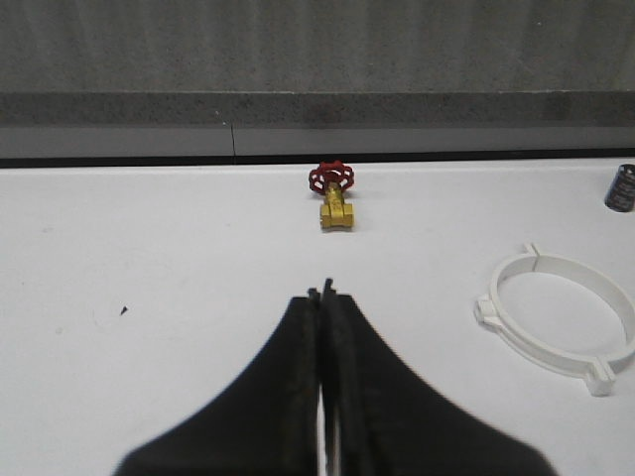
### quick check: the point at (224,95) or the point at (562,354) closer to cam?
the point at (562,354)

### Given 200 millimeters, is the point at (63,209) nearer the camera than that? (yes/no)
no

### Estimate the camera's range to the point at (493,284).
444 millimeters

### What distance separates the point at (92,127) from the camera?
570 millimeters

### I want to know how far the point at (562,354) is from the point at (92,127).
533 millimeters

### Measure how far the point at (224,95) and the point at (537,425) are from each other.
438 millimeters

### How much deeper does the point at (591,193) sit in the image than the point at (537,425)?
234 millimeters

